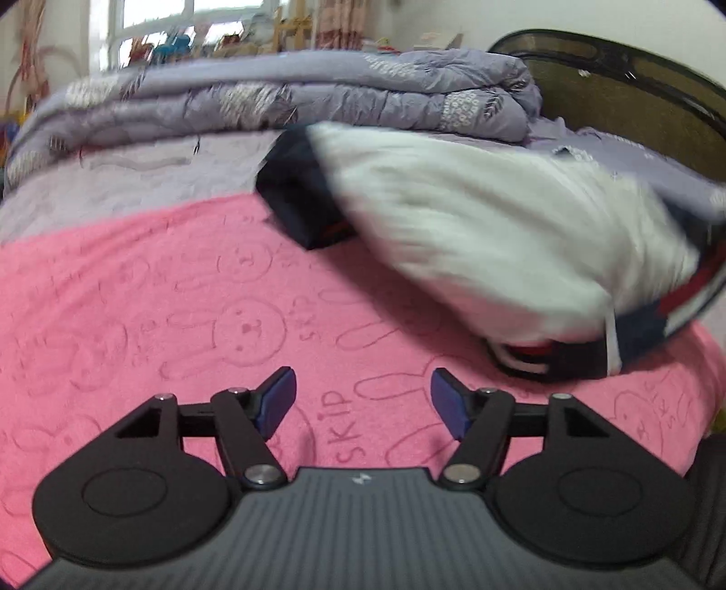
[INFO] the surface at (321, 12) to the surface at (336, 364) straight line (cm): 230
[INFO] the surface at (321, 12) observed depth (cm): 159
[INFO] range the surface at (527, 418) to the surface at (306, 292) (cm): 22
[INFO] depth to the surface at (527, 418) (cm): 9
